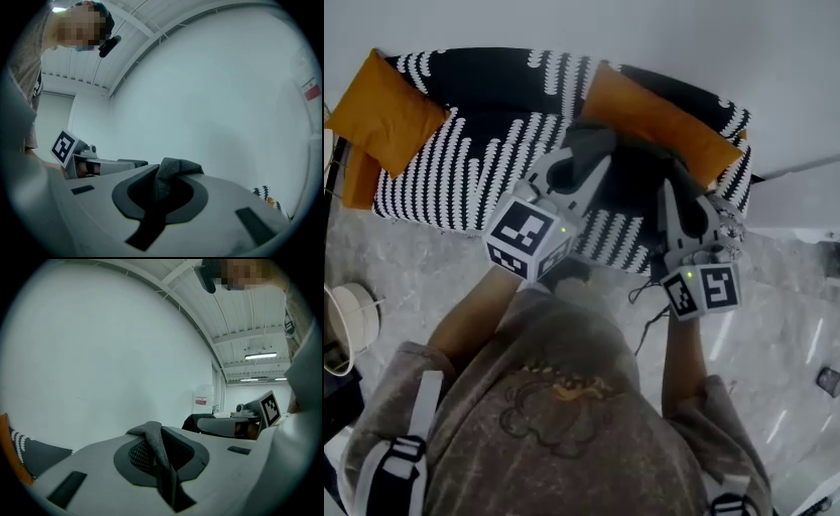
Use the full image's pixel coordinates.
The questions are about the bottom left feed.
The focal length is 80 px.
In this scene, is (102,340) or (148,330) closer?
(102,340)

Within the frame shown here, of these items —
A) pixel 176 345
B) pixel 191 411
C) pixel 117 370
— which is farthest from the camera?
pixel 191 411

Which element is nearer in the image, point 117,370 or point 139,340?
point 117,370

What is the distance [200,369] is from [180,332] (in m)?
0.751

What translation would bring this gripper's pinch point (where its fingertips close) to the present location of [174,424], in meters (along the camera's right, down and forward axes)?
(0.146, 0.363, 0.721)

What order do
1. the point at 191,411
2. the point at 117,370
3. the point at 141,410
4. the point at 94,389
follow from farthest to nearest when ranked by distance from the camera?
1. the point at 191,411
2. the point at 141,410
3. the point at 117,370
4. the point at 94,389

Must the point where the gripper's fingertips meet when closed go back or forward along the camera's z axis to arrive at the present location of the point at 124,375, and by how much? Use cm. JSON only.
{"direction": "forward", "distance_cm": 40.4}

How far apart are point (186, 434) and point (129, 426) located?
56.9 centimetres

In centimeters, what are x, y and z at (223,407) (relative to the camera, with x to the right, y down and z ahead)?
(352.0, 107.8, 351.3)

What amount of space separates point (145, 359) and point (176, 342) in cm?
56.5

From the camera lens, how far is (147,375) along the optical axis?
63.7 centimetres

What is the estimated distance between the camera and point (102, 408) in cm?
41.5

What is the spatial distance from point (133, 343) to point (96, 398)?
50.3cm

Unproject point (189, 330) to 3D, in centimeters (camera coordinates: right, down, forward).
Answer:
(53.3, -112.0, 120.0)

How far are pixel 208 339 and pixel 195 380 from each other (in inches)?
52.88

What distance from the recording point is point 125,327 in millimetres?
507

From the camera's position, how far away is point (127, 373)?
53.4 centimetres

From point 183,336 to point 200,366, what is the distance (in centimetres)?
65.2

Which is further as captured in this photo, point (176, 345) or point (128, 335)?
point (176, 345)

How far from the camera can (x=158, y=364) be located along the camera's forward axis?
28.29 inches

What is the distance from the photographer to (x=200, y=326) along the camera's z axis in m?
1.273

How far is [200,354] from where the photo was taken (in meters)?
1.407

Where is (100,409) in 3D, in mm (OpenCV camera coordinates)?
(-390, 136, 405)

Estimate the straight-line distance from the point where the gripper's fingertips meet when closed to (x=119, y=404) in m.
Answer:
0.485

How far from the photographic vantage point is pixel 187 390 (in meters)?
1.016

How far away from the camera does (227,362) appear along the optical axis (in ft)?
8.530

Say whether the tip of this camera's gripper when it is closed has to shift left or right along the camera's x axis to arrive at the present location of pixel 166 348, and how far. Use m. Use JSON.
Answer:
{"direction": "right", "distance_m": 0.056}
